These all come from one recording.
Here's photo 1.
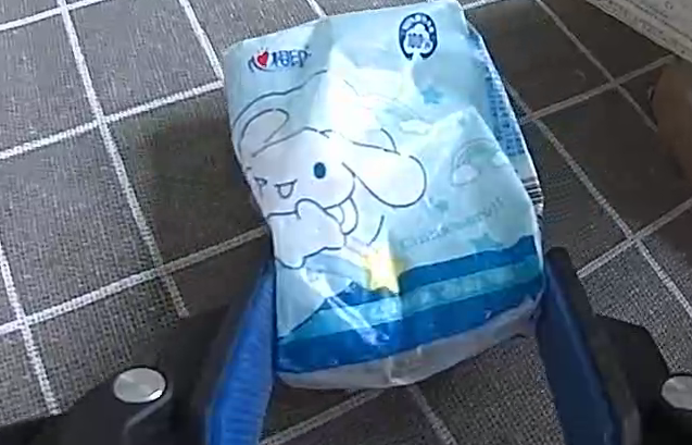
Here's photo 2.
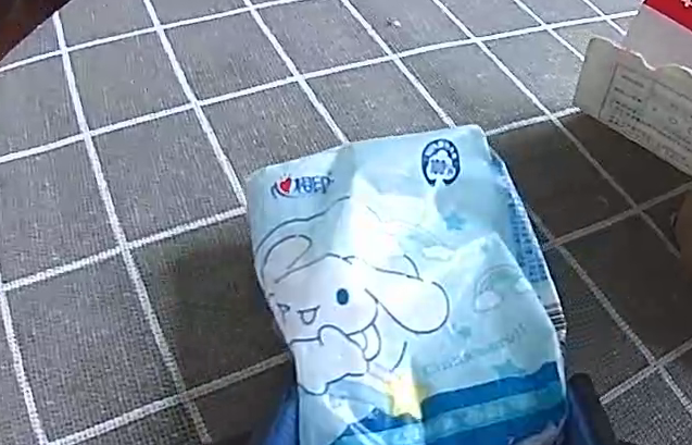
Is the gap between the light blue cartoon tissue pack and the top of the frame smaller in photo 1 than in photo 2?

yes

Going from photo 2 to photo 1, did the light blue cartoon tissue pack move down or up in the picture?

up

